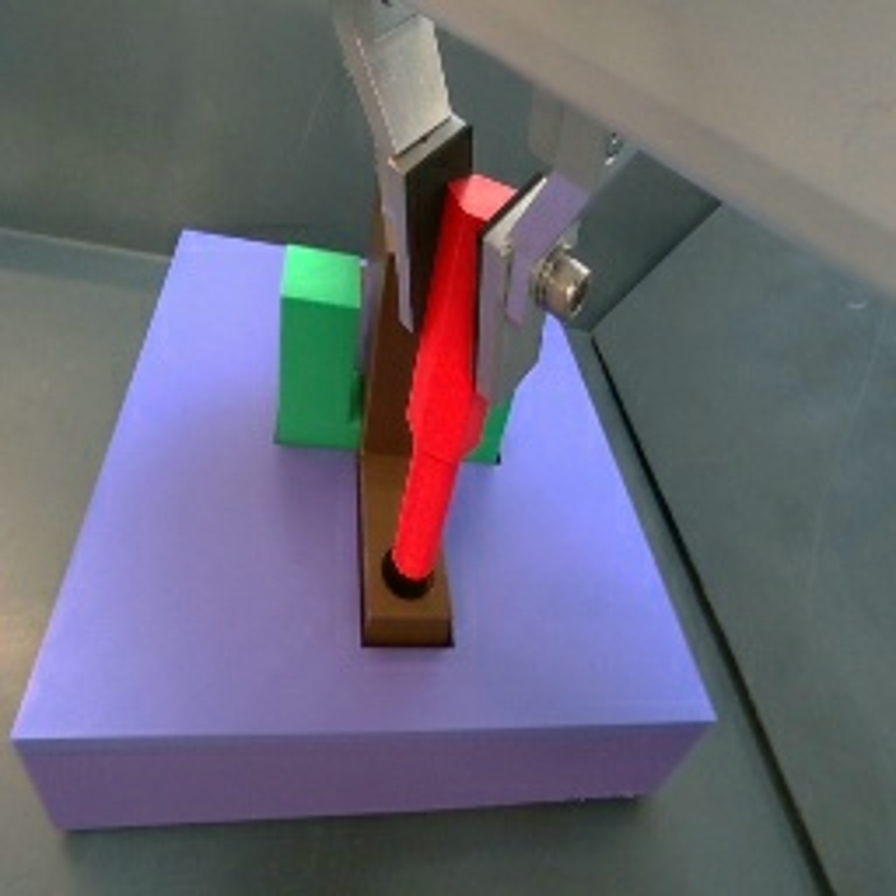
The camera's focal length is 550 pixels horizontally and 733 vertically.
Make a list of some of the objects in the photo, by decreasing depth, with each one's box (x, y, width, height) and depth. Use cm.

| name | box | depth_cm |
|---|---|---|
| green block | [466, 402, 45, 64] | 25.4 |
| green block | [276, 245, 84, 203] | 20.9 |
| brown block with hole | [360, 256, 56, 199] | 20.3 |
| brown block with hole | [360, 455, 92, 193] | 18.7 |
| purple box | [14, 234, 700, 596] | 17.5 |

